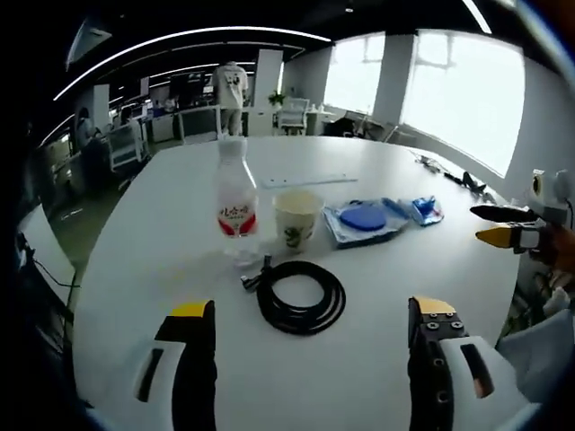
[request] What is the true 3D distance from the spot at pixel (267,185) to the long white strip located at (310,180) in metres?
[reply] 0.123 m.
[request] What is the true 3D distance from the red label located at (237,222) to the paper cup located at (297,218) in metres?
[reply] 0.079 m.
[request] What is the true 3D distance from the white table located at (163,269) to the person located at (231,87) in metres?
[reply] 2.477 m.
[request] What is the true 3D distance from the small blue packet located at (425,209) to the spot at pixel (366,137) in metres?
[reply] 2.572 m.
